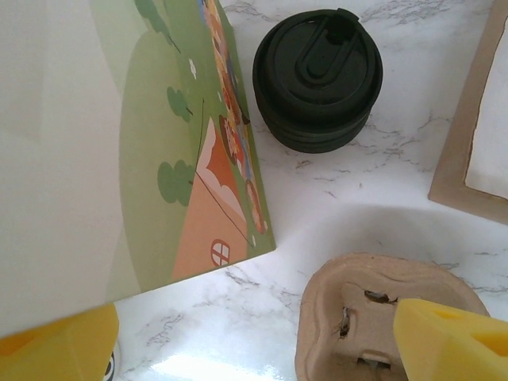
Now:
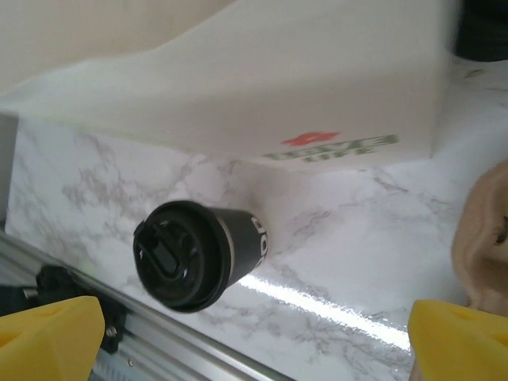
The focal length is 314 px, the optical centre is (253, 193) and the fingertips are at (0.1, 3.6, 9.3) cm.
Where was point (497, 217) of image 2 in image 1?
[333, 316]
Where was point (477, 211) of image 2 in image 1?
[310, 317]
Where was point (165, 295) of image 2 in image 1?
out of view
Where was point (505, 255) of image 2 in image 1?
[349, 349]
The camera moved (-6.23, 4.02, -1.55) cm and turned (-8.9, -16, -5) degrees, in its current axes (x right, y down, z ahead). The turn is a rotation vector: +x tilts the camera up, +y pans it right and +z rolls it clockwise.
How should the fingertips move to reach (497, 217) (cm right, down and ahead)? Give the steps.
Match in image 1: (333, 316)
Lens distortion: small
Without the rotation = (333, 316) rotated by (8.9, 16, 5) degrees = (419, 283)
Shift in x = 419 - 497 = -78 px
Pixels from centre = 419 - 253 = 166 px
Depth = (focal length · move right - pixels from centre · move ahead) / shift = (314 · (-6.23) - 166 · (-1.55)) / (-78) = (-1956.22 - (-257.3)) / (-78) = -1698.92 / (-78) = 21.8 cm
Right of the camera ≈ 17.2 cm
Down from the camera ≈ 1.7 cm
Offset = (right, down, depth) - fingertips = (17.2, 1.7, 21.8) - (0.1, 3.6, 9.3) = (17.1, -1.9, 12.5) cm
Is that point where the fingertips would close? no
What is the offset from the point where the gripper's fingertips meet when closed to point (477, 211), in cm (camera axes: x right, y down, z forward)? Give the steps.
Match in image 1: (310, 317)
Lens distortion: small
Without the rotation = (310, 317) rotated by (8.9, 16, 5) degrees = (393, 280)
Shift in x = 393 - 477 = -84 px
Pixels from centre = 393 - 253 = 140 px
Depth = (focal length · move right - pixels from centre · move ahead) / shift = (314 · (-6.23) - 140 · (-1.55)) / (-84) = (-1956.22 - (-217)) / (-84) = -1739.22 / (-84) = 20.7 cm
Right of the camera ≈ 15.0 cm
Down from the camera ≈ 1.2 cm
Offset = (right, down, depth) - fingertips = (15.0, 1.2, 20.7) - (0.1, 3.6, 9.3) = (14.9, -2.4, 11.4) cm
Is that point where the fingertips would close? no
